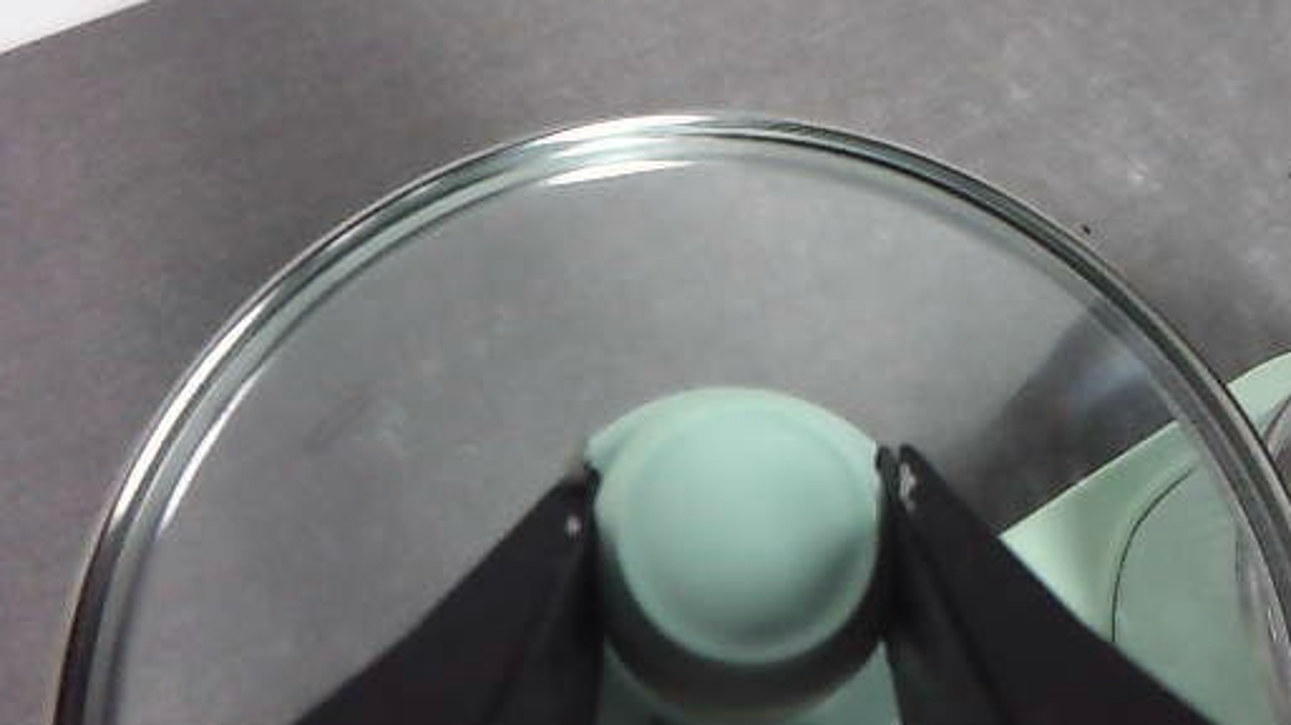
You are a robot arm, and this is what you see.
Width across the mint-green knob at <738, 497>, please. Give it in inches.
1.0 in
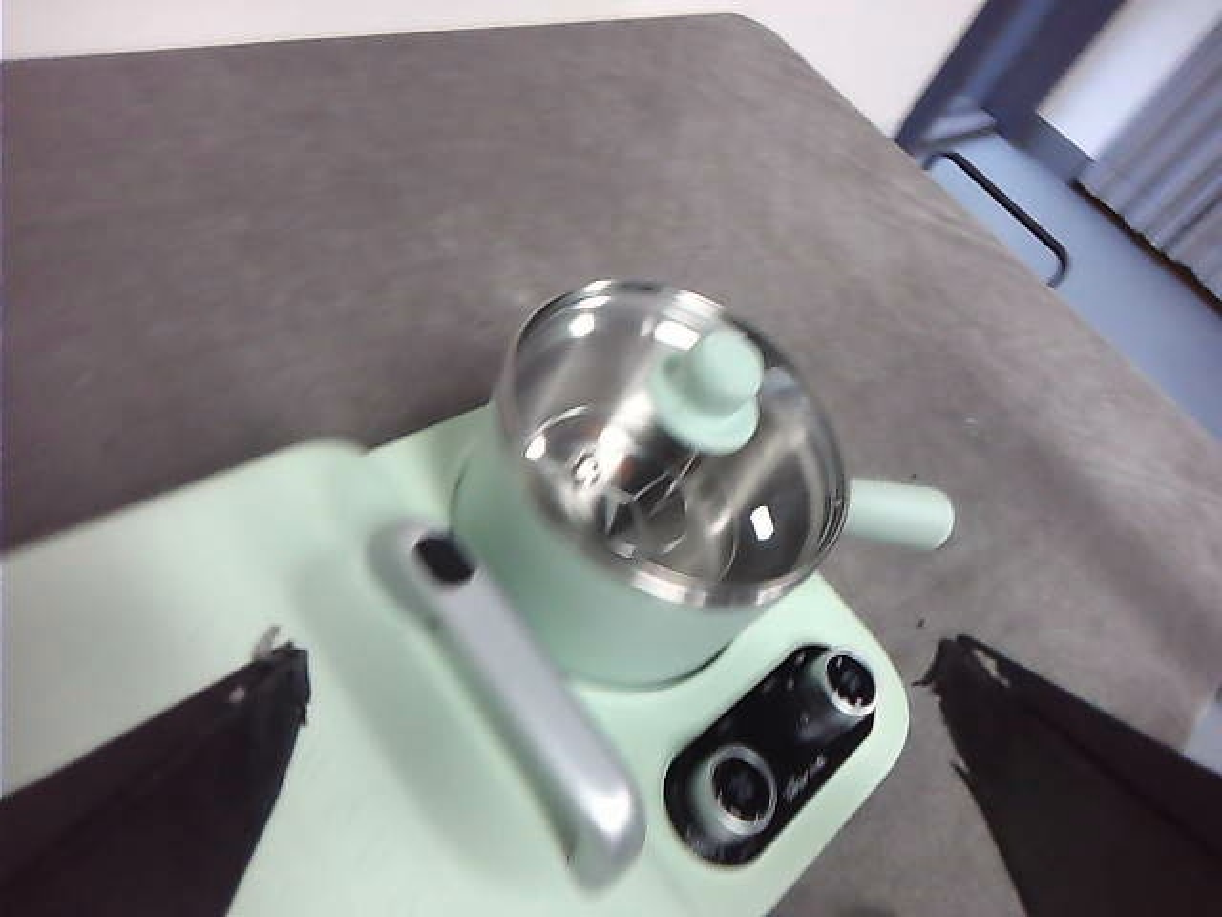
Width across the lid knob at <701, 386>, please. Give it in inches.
1.8 in
